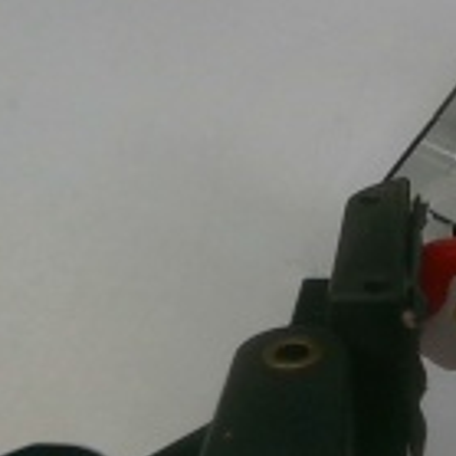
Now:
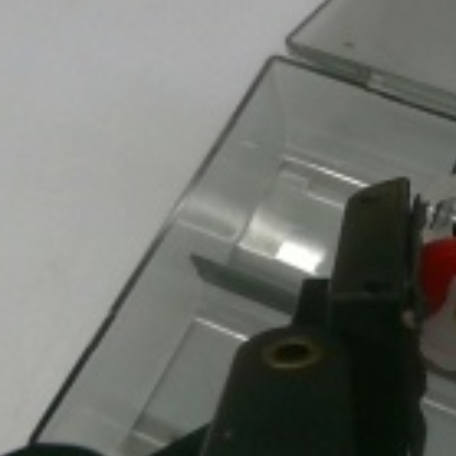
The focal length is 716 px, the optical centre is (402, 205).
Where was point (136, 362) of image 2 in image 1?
[428, 170]
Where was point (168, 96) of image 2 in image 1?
[427, 15]
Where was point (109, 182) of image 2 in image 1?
[383, 66]
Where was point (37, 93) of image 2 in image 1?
[326, 0]
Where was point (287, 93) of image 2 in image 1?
out of view
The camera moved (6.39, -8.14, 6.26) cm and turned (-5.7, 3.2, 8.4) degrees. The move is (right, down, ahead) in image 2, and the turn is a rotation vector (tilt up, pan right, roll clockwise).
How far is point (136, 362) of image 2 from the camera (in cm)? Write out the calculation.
Same point in image 1: (428, 170)
Lens distortion: small
With the camera's turn undone = (428, 170) rotated by (5.7, -3.2, -8.4) degrees = (377, 98)
Disparity in y = 98 - 362 = -264 px
Pixels from centre = 98 - 205 = -107 px
Depth = (focal length * move down - pixels from centre * move ahead) / disparity = (716 * (-8.14) - (-107) * 6.26) / (-264) = (-5828.24 - (-669.82)) / (-264) = -5158.42 / (-264) = 19.5 cm
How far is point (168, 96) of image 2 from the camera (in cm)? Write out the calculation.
Same point in image 1: (427, 15)
Lens distortion: small
With the camera's turn undone = (427, 15) rotated by (5.7, -3.2, -8.4) degrees = (353, -62)
Disparity in x = 353 - 168 = 185 px
Pixels from centre = 353 - 402 = -49 px
Depth = (focal length * move right - pixels from centre * move ahead) / disparity = (716 * 6.39 - (-49) * 6.26) / 185 = (4575.24 - (-306.74)) / 185 = 4881.98 / 185 = 26.4 cm
